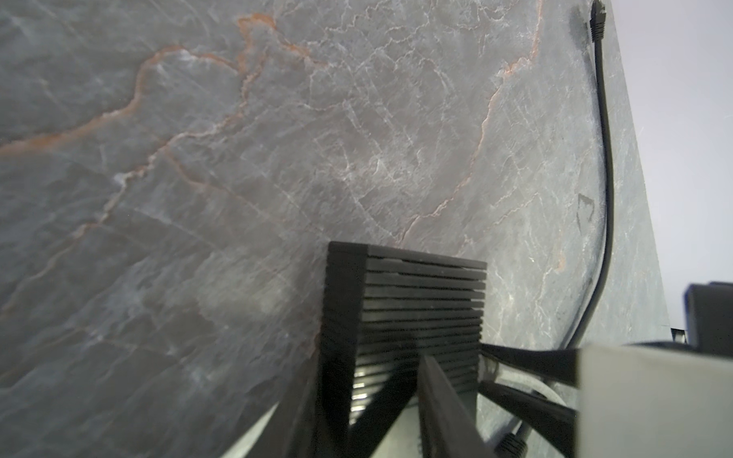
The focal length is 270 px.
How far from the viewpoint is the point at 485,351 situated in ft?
0.456

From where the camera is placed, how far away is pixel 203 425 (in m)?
0.085

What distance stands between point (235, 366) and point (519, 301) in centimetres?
17.8

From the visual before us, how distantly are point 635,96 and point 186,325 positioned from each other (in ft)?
1.898

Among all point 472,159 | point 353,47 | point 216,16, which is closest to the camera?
point 216,16

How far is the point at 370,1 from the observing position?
12.4cm

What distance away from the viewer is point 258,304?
0.094 m

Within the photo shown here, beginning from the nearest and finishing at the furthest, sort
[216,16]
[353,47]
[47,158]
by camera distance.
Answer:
[47,158]
[216,16]
[353,47]

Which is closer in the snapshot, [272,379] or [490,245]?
[272,379]

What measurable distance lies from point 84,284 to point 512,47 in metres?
0.257

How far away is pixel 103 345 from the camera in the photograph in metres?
0.073

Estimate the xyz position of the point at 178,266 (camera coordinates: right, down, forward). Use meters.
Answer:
(-0.056, 0.010, 0.082)

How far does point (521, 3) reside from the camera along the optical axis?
20.5 centimetres

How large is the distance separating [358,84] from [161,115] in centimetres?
7.6

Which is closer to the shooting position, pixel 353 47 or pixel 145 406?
pixel 145 406

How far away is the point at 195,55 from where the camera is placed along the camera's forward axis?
0.279 feet

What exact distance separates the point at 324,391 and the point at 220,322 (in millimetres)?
40

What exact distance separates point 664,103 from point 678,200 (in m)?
0.142

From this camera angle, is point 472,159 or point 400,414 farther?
point 472,159

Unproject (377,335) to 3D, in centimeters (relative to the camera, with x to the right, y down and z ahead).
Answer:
(0.4, 3.2, 8.8)

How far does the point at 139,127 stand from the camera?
0.253 ft

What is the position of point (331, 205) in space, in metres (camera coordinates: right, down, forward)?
(-0.014, -0.009, 0.111)

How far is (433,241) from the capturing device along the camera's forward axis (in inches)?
5.65
